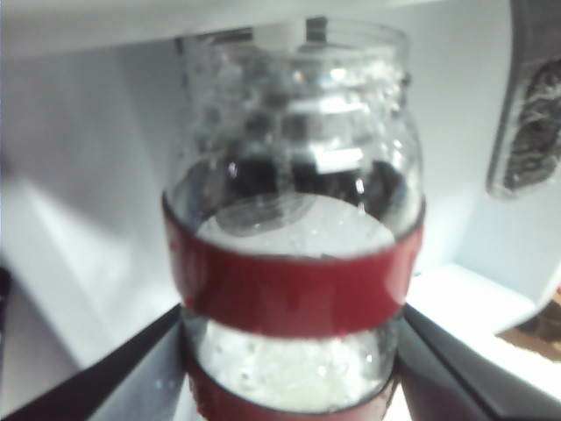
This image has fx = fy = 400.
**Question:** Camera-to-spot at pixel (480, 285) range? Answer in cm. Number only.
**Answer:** 28.6

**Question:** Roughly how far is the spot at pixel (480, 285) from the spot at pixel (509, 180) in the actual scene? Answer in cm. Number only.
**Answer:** 9.1

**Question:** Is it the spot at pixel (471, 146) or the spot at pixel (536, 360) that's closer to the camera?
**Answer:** spot at pixel (471, 146)

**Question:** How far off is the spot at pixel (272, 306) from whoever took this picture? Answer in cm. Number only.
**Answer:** 7.7

